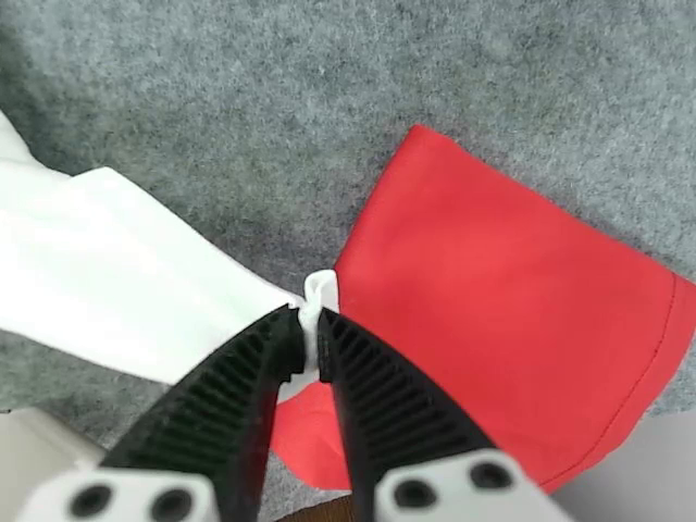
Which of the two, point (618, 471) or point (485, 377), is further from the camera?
point (618, 471)

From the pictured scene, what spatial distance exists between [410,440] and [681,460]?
64.9cm

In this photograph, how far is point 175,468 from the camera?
8.0 cm

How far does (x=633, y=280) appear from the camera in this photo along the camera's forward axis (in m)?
0.211

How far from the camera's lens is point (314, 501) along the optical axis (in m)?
0.234

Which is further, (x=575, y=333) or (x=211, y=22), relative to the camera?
(x=575, y=333)

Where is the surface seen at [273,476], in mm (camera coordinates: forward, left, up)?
(225, 31, -101)

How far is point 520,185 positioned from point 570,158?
0.099 ft

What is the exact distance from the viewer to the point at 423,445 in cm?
8.5

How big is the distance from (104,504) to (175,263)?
9.3 centimetres

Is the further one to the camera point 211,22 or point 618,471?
point 618,471

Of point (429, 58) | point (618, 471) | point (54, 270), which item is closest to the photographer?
point (54, 270)

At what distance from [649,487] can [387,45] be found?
26.25 inches

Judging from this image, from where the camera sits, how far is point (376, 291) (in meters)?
0.194

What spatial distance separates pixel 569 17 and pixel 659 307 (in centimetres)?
12.7

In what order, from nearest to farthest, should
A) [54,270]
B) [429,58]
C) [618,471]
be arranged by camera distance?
[54,270] < [429,58] < [618,471]

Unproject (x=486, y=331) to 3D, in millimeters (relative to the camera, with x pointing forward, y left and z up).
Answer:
(206, -61, -32)

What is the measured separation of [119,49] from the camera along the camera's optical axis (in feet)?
0.549

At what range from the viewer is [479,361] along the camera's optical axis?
0.209 m

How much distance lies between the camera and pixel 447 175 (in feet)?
0.617

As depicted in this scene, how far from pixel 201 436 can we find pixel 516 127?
168mm

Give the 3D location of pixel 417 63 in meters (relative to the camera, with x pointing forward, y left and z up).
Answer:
(0.185, -0.028, 0.071)

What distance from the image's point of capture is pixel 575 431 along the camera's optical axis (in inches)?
8.83
